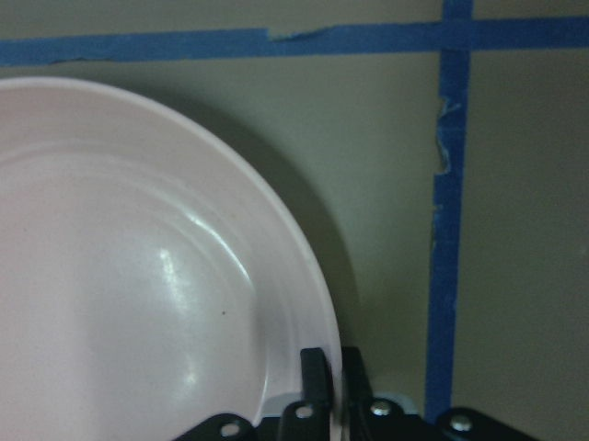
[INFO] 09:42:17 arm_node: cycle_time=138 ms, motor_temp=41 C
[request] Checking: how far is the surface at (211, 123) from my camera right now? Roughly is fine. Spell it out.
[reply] Sixteen centimetres.
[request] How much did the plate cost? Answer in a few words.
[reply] Can't tell from the photo.
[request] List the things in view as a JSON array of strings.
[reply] ["pale pink plate", "blue tape", "black gripper fingers", "greyish surface"]
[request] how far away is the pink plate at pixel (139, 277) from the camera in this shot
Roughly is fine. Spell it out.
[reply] Seventeen centimetres.
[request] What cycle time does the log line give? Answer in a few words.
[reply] 138 ms
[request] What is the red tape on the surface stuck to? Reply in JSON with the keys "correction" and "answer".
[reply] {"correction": "The tape is blue, not red.", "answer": "a plain greyish surface"}
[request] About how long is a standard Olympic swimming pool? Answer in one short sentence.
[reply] An Olympic swimming pool is 50 metres long.
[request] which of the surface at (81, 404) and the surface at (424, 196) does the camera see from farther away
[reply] The surface at (81, 404).
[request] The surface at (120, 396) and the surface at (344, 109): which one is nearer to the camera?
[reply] The surface at (344, 109).
